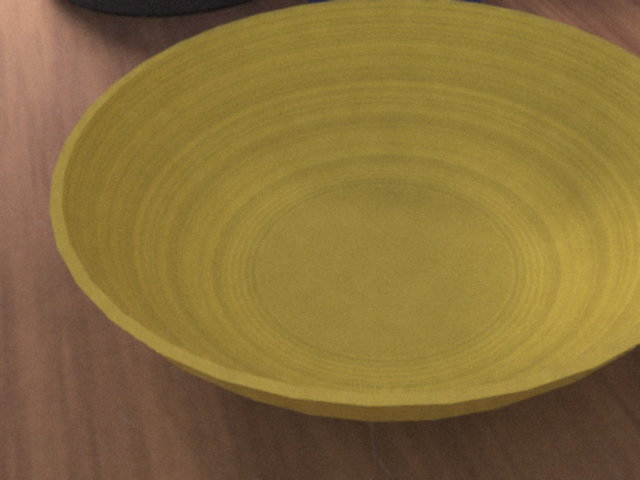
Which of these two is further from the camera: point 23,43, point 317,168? Between point 23,43 and point 317,168, the one lying at greater depth is point 23,43.
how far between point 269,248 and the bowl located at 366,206 Taking depth into account, point 269,248 and the bowl located at 366,206 are 3.5 centimetres apart.
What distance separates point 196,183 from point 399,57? A string stretched from point 196,183 to point 399,57 would measure 8.2 centimetres.
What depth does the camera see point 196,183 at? Point 196,183 sits 27.0 centimetres from the camera.
